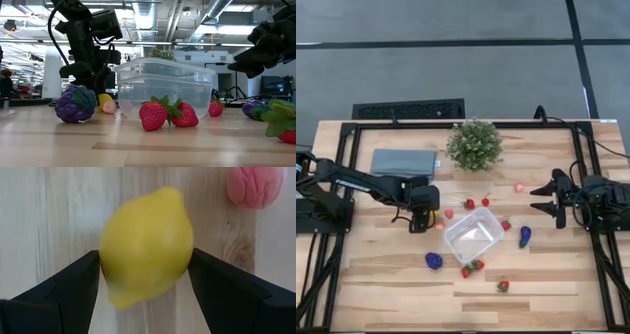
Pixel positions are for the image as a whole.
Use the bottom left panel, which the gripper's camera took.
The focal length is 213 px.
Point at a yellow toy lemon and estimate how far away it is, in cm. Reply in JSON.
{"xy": [147, 247], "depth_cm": 9.0}
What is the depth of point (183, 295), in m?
0.124
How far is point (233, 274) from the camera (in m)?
0.074
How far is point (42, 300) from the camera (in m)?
0.058
